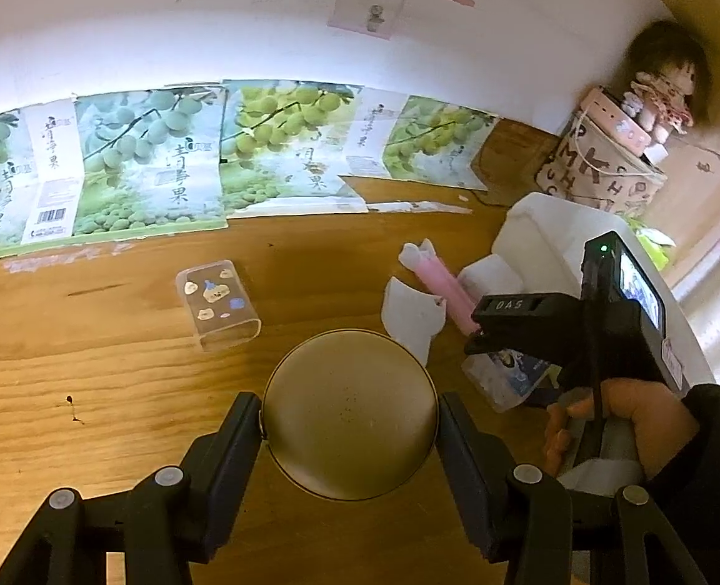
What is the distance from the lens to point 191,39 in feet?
0.88

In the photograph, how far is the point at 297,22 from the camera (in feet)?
0.97

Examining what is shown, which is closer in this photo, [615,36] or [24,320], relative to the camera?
[24,320]

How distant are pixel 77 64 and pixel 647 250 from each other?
795 millimetres

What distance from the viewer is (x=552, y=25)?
36.5 centimetres

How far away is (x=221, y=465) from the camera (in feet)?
0.25

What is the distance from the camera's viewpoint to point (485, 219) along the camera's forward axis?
1.577 ft

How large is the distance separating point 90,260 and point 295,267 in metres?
0.19

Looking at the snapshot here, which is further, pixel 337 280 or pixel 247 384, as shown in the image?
pixel 337 280

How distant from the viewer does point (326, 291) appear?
0.33 m

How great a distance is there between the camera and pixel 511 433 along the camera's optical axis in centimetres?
29.7

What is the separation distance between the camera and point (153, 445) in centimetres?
20.9

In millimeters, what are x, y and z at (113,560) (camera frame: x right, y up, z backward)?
(-148, -162, -154)

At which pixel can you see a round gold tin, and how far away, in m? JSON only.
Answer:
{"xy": [349, 415], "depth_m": 0.104}

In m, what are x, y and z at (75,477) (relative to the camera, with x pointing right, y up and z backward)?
(-0.182, -0.118, -0.175)

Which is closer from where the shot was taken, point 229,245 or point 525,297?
point 525,297

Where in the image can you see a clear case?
(218, 303)

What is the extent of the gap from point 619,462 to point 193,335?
280mm

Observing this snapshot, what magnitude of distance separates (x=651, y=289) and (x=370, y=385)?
0.24m
